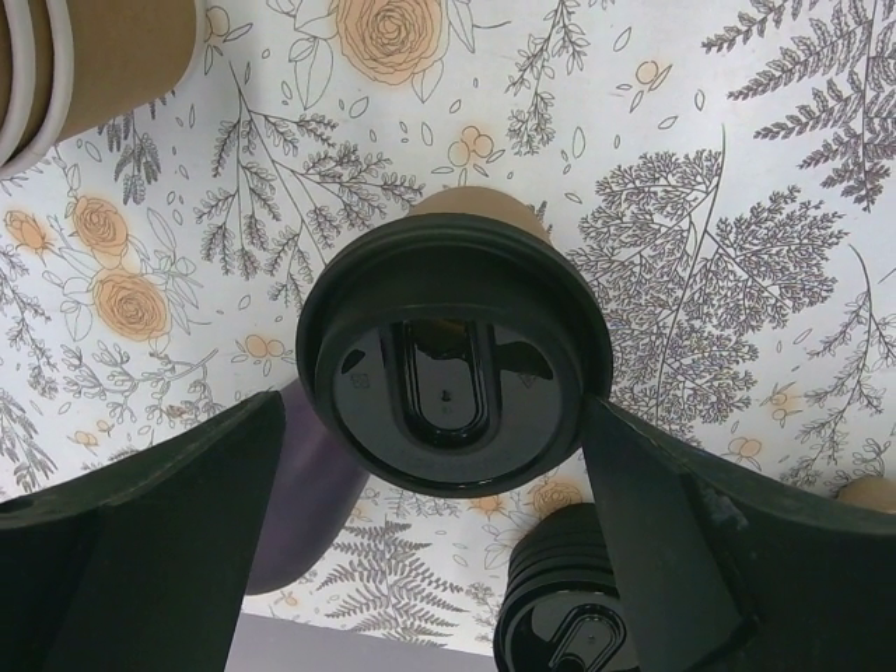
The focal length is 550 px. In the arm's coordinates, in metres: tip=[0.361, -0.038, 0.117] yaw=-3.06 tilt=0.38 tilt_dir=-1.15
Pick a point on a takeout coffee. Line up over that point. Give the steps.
Takeout coffee: at (455, 357)
Where the gripper would land: (432, 403)
Error right in the image ≈ 0.005 m
Error up in the image ≈ 0.015 m
Image right, in the arm's axes = (cos(yaw), sin(yaw)) = (cos(-3.06), sin(-3.06)) = (-0.997, -0.082)
Image up, in the arm's axes = (-sin(yaw), cos(yaw)) = (0.082, -0.997)
Move = error right × image right + error up × image up = 0.005 × (-0.997, -0.082) + 0.015 × (0.082, -0.997) = (-0.004, -0.015) m
Target = tip + move = (0.361, -0.038) + (-0.004, -0.015) = (0.357, -0.053) m
Distance to move = √((-0.004)² + (-0.015)²) = 0.016 m
Lined up already (within 0.02 m)? 0.016 < 0.02, so yes
